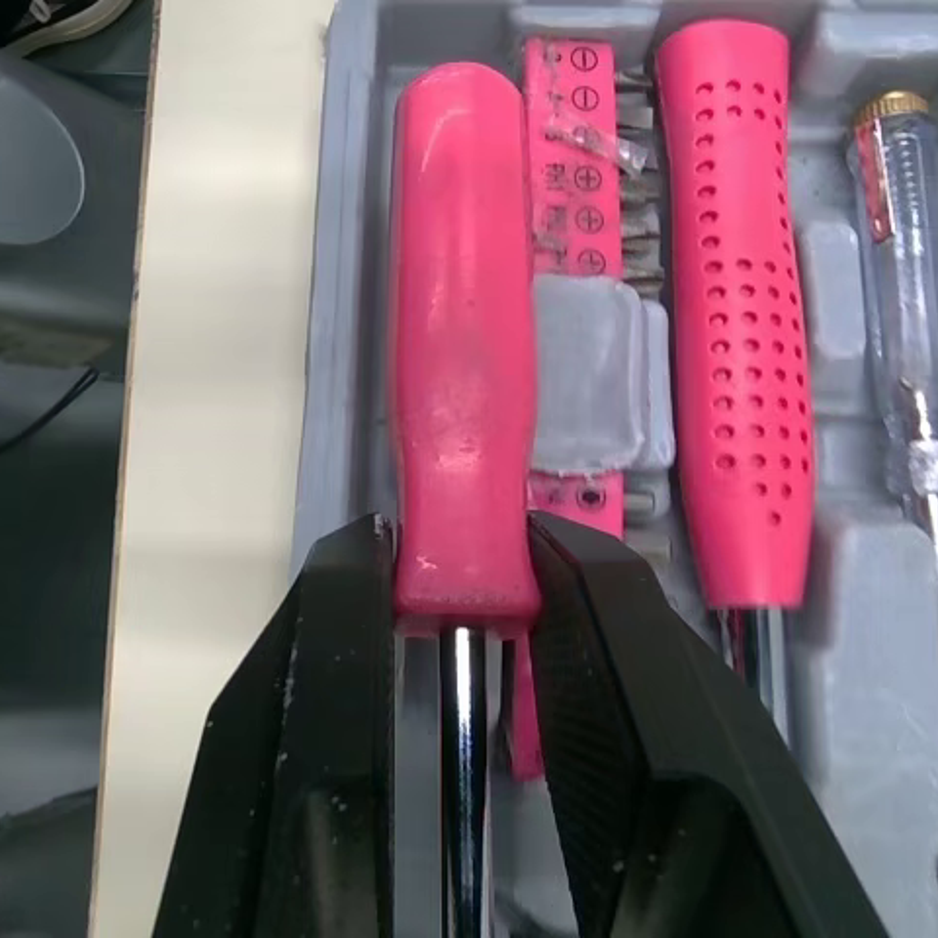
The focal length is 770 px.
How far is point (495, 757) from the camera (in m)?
0.110
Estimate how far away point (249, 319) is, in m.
0.140
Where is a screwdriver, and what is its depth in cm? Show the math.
Pixel: (460, 264)
Opposite edges: (401, 501), (524, 499)
Size in the image = sqrt((524 - 401)^2 + (501 - 499)^2) = 123 px
Physical size ≈ 1.5 cm
Distance from the camera = focal length * physical size / size in the image = 770 * 1.5 / 123 = 9.4 cm
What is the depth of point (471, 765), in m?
0.088
